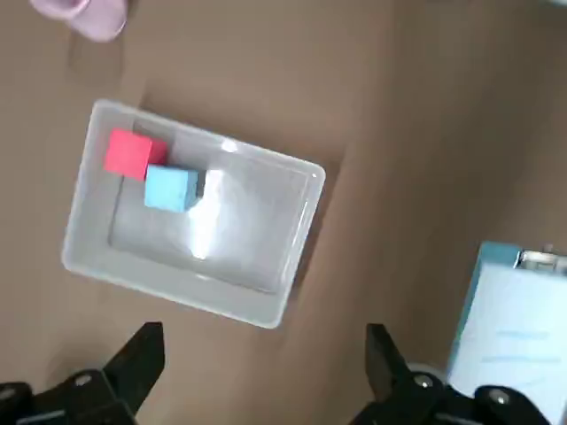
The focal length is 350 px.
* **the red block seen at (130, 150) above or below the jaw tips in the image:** above
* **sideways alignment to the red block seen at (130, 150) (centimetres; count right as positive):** -22.1
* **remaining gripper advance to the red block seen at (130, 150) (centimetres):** 35.1
